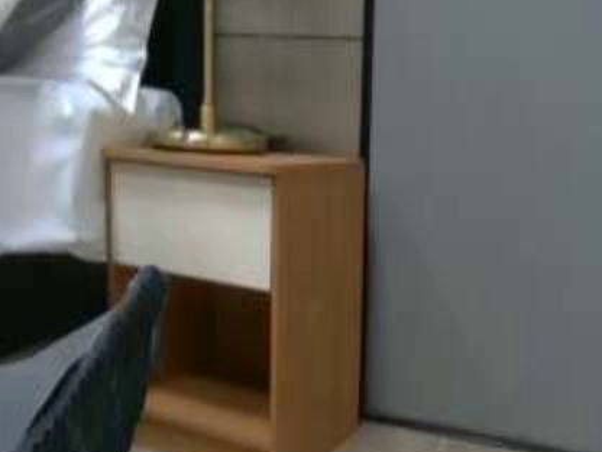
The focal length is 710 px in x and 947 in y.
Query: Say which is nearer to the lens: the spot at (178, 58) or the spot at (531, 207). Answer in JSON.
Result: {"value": "spot at (531, 207)"}
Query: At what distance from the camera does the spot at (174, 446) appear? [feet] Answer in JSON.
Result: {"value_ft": 4.3}
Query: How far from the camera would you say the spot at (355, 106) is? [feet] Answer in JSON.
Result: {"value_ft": 4.6}
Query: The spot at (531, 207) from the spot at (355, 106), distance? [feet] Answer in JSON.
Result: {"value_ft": 1.2}
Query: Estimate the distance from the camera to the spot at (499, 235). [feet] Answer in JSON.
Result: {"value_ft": 4.3}
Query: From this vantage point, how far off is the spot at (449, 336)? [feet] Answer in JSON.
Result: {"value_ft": 4.5}
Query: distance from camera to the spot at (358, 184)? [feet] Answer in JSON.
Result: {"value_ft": 4.4}
